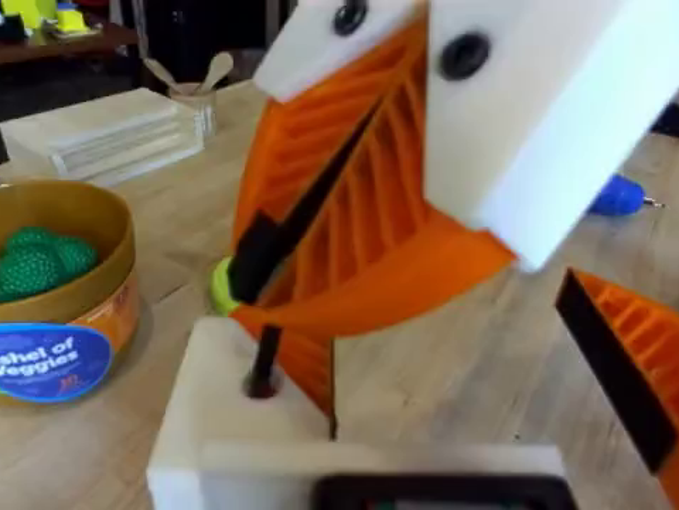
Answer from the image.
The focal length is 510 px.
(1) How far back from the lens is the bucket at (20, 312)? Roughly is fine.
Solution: Roughly 27cm.
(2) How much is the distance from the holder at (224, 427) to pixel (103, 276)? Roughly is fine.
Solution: Roughly 24cm.
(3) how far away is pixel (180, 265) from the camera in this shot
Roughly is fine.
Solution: Roughly 46cm.
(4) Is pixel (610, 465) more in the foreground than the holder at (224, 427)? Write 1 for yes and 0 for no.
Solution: 0
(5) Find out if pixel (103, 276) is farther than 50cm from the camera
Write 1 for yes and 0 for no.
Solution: 0
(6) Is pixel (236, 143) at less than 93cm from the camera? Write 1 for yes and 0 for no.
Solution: 1
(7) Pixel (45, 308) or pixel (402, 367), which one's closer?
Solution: Pixel (45, 308).
